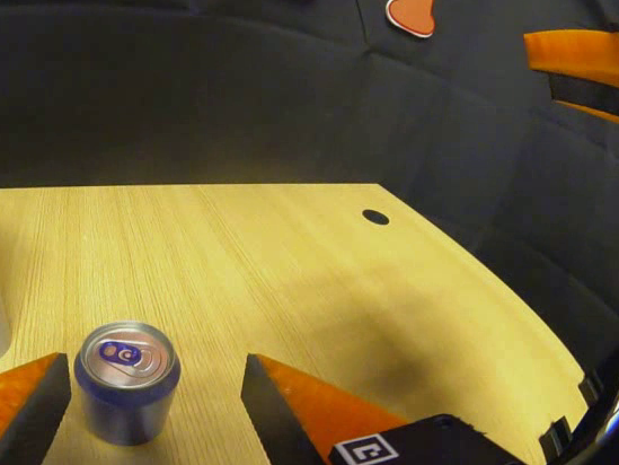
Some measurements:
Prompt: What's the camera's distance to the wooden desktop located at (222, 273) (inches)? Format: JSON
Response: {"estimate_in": 17.6}

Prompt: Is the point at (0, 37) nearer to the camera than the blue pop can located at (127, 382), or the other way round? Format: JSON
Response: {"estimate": "blue pop can located at (127, 382)"}

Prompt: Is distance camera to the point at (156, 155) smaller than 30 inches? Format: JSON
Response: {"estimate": true}

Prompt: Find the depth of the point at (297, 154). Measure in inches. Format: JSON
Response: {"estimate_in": 26.6}

